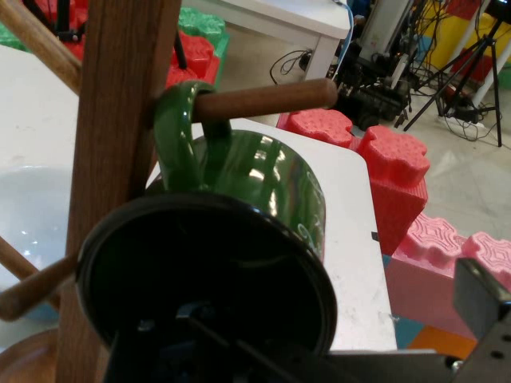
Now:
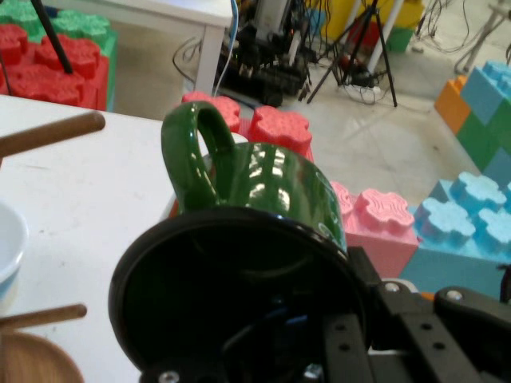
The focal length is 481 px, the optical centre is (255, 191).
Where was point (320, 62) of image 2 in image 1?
[420, 90]
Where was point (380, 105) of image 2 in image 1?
[483, 143]
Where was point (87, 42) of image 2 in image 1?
[202, 40]
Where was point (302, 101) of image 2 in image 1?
[398, 128]
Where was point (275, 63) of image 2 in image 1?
[376, 85]
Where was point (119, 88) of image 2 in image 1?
hidden
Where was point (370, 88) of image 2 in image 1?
[474, 123]
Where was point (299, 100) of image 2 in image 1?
[395, 126]
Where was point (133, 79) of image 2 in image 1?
[230, 85]
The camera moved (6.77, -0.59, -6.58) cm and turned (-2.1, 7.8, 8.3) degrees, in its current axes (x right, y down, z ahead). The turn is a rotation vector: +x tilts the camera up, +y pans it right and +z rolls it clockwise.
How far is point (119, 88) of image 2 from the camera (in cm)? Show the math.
In image 1: hidden, so can't triangulate
Estimated depth ~ 213.2 cm
